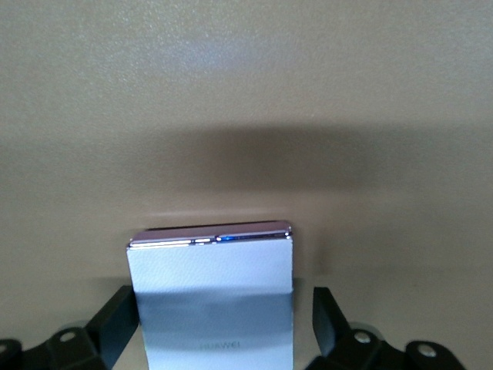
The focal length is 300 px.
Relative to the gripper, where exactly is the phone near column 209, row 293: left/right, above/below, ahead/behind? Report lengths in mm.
Left by 7 millimetres / up by 13 millimetres / back by 24 millimetres.
